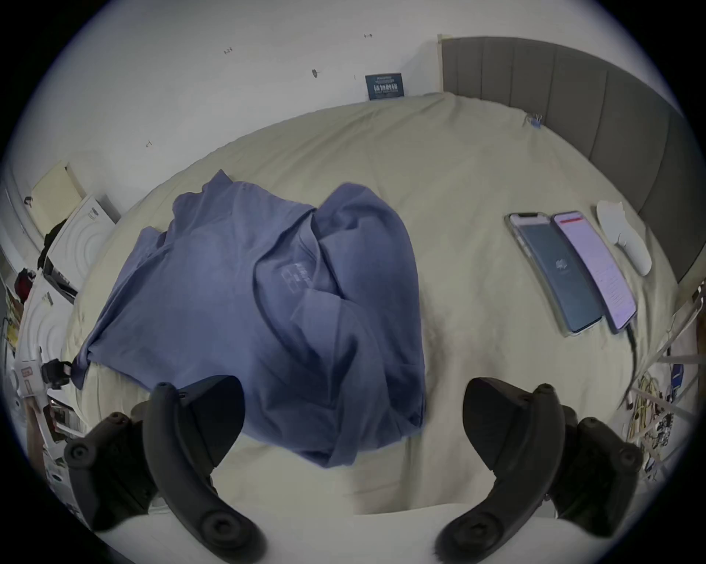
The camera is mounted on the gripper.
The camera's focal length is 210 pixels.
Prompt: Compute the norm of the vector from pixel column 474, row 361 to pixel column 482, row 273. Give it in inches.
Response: Around 3.0 inches, point to point.

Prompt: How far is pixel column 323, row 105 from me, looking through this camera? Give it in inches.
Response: I'd say 29.7 inches.

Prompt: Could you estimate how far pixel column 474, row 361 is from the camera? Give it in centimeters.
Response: Close to 12.4 centimeters.

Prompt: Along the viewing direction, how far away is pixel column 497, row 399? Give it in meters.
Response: Somewhere near 0.075 meters.

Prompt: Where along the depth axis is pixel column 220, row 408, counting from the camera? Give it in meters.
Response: 0.082 meters, roughly.

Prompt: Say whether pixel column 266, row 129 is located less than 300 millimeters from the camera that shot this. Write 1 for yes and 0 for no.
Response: 0

